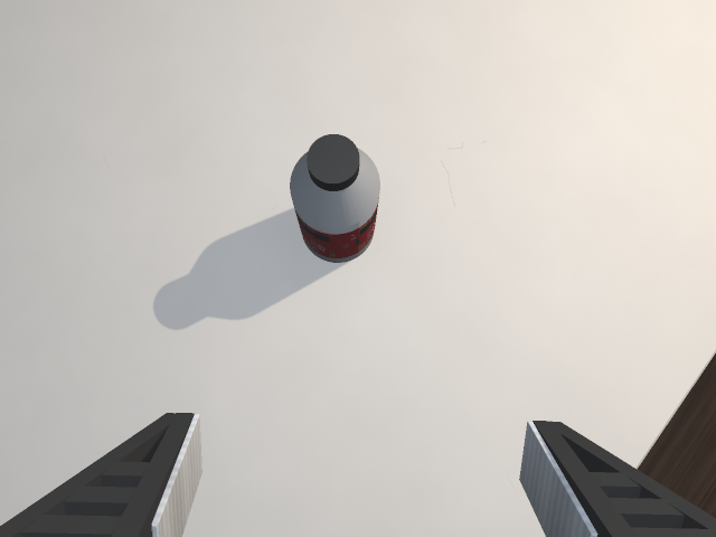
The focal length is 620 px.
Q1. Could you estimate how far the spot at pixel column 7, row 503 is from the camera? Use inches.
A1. It's 17.3 inches away.

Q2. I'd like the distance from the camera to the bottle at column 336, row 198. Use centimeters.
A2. The bottle at column 336, row 198 sits about 36.7 centimeters away.

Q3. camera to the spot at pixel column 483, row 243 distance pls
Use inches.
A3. 19.1 inches from the camera.

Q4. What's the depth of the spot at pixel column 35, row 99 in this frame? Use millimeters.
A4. That's 507 millimeters.

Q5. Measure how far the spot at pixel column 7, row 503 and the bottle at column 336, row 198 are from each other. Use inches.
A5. roughly 13.0 inches

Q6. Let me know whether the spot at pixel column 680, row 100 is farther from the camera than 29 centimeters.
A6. yes

